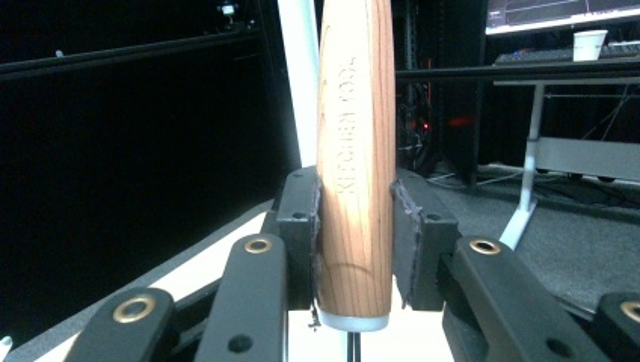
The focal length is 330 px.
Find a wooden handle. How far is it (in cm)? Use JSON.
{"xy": [355, 151], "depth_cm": 9.1}
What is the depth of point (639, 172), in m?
1.260
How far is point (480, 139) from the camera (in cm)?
162.5
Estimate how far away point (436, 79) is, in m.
1.015
